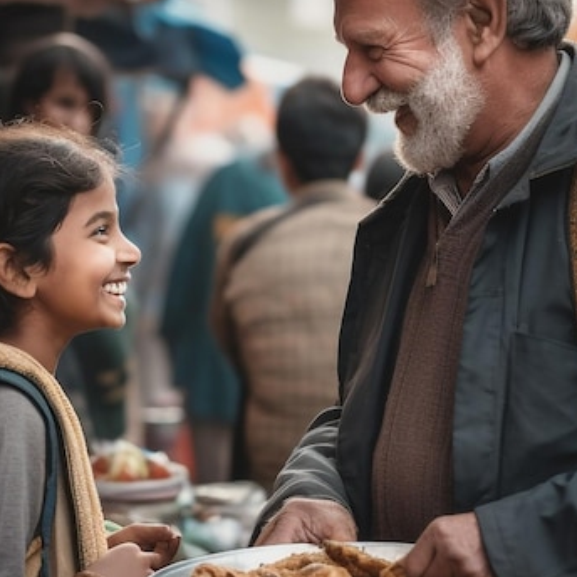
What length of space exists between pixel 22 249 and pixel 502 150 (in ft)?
3.17

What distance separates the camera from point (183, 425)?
9352 millimetres

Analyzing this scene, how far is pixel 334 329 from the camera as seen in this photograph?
5.53 m

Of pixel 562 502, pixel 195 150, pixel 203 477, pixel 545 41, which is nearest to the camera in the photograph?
pixel 562 502

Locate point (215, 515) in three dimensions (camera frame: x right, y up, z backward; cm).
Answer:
(-24, -74, -472)

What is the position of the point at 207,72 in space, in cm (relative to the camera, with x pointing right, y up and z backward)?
(-54, 142, -961)

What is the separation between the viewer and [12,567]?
254 cm

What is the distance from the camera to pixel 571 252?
257 cm

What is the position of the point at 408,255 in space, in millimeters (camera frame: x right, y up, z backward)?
(245, 67, -2974)

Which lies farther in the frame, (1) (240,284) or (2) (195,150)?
(2) (195,150)

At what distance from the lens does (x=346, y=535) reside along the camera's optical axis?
2.78 metres

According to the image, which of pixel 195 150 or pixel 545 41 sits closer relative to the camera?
pixel 545 41

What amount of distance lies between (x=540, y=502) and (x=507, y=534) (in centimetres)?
8

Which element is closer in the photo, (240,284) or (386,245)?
(386,245)

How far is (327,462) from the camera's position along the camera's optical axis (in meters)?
3.04

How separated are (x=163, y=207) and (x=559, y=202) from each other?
9.45 meters

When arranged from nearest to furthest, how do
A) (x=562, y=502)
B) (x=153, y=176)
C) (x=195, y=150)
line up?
(x=562, y=502) < (x=153, y=176) < (x=195, y=150)

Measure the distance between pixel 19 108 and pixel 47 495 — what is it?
3.21 m

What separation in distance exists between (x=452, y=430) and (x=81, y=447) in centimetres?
71

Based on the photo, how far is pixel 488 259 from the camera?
8.71 ft

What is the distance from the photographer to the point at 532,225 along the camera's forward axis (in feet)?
8.67

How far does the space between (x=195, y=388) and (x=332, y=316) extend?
2.26 m

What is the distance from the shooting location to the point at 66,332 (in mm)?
2974
